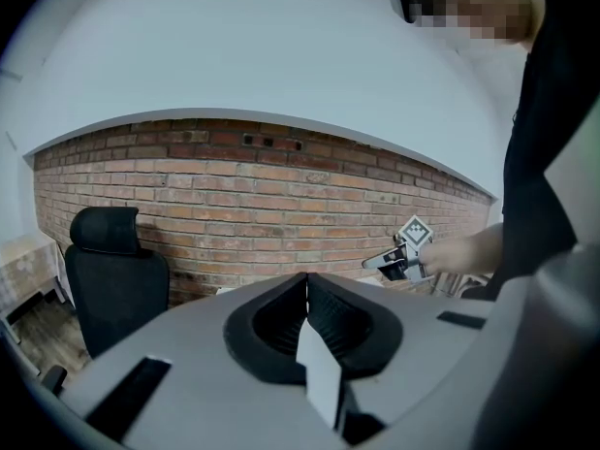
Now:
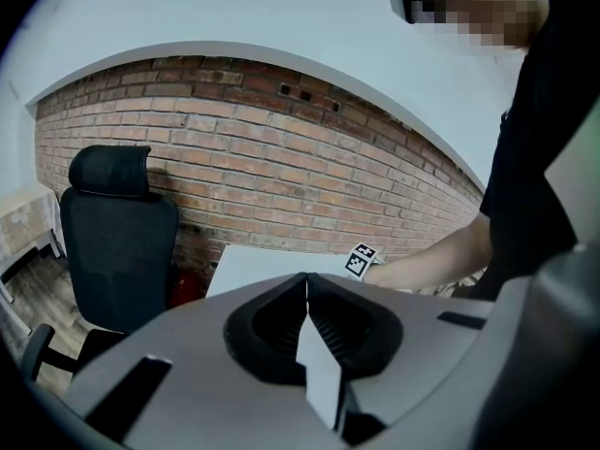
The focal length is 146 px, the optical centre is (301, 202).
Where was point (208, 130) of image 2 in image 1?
[186, 187]
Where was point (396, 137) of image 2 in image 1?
[366, 159]
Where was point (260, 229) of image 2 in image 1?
[247, 271]
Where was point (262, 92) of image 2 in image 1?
[228, 146]
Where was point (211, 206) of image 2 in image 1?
[199, 254]
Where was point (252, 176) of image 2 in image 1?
[231, 224]
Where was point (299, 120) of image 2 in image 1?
[265, 166]
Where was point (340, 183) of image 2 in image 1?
[317, 216]
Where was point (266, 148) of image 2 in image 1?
[239, 197]
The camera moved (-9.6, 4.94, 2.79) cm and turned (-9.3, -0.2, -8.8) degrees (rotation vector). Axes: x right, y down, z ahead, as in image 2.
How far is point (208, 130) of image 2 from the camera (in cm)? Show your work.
In image 1: (186, 187)
Lens distortion: too large to triangulate
Estimated depth ≈ 42.9 cm
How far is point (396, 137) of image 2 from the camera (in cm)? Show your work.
In image 1: (366, 159)
Lens distortion: too large to triangulate
Estimated depth ≈ 56.6 cm
